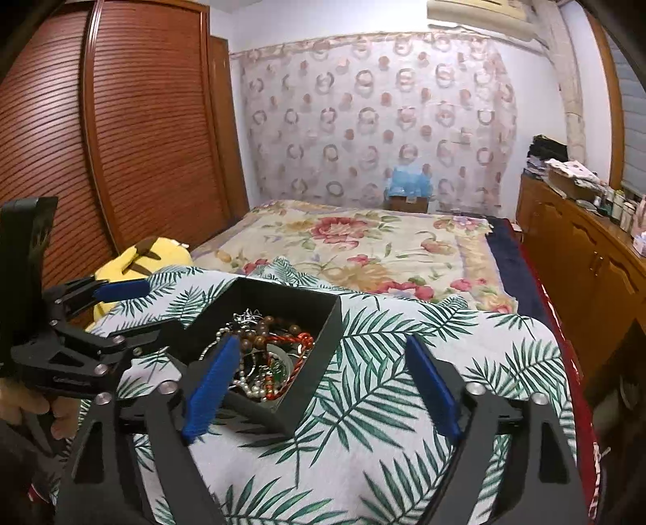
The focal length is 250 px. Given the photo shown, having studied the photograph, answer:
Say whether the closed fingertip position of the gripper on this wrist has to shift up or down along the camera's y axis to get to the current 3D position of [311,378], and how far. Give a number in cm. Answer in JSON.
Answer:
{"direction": "down", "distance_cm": 5.1}

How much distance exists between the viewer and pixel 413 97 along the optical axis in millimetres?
1441

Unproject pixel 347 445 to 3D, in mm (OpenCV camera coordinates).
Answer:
(20, 138, 163)

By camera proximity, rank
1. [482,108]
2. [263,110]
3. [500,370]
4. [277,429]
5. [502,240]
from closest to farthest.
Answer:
[277,429] → [500,370] → [502,240] → [482,108] → [263,110]

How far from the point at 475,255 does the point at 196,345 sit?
1025 millimetres

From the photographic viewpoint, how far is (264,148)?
200.6 cm

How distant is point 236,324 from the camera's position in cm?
27.0

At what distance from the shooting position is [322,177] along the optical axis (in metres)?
2.026

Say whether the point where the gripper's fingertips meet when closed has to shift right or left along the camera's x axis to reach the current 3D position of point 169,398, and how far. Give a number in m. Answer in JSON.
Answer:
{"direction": "left", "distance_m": 0.050}

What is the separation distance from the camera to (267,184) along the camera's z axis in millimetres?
2206

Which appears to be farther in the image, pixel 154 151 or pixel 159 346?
pixel 154 151

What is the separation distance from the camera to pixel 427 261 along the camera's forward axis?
2.891ft

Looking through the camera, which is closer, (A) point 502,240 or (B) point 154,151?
(B) point 154,151

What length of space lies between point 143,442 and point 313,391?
188 millimetres

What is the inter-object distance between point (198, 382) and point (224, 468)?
14.9 centimetres

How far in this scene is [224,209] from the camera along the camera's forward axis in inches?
51.61

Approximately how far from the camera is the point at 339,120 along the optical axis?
171.1cm

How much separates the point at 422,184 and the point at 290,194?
1.156 meters

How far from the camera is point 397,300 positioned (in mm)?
293

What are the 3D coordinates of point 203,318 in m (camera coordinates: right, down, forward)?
(-0.122, 0.047, 0.233)

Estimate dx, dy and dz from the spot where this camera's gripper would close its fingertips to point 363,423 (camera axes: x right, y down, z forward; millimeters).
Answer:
(34, 89, 49)

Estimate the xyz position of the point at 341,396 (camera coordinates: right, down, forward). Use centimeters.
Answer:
(1.8, 11.1, 20.3)

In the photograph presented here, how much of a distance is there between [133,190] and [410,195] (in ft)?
5.754

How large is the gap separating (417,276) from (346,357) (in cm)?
64.2

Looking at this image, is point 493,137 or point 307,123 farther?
point 307,123

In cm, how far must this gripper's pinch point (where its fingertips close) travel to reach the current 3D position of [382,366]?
12.4

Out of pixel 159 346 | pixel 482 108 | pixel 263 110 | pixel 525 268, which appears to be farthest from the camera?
pixel 263 110
